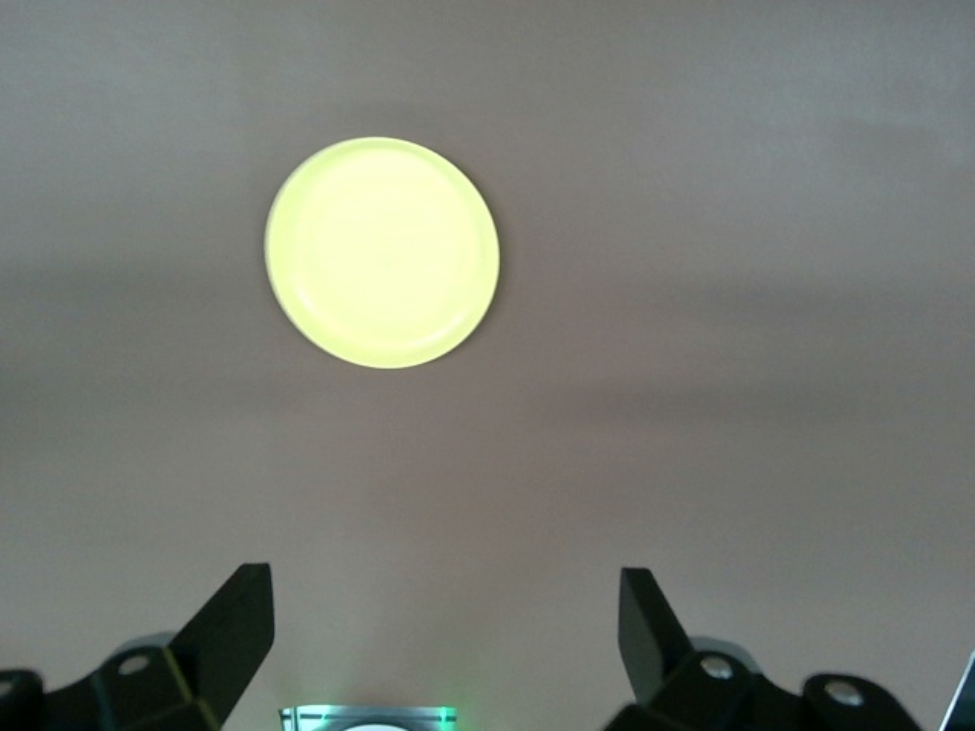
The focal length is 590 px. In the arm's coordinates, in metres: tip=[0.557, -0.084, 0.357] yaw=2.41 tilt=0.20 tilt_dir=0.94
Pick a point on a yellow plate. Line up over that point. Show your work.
Yellow plate: pixel (381, 242)
Spot straight below the gripper: (465, 312)
Offset right in the image ~ -0.066 m
Offset up in the image ~ 0.057 m
Image right, in the arm's axes = (cos(yaw), sin(yaw)) = (cos(2.41), sin(2.41)) = (-0.744, 0.668)
Image up, in the arm's axes = (-sin(yaw), cos(yaw)) = (-0.668, -0.744)
Move = offset right * image right + offset up * image up = -0.066 * (-0.744, 0.668) + 0.057 * (-0.668, -0.744) = (0.011, -0.086) m
New position = tip + move = (0.557, -0.084) + (0.011, -0.086) = (0.568, -0.170) m
Length of the move = sqrt(0.011**2 + (-0.086)**2) = 0.087 m
Lined up already (within 0.02 m)? 0.087 >= 0.02, so no
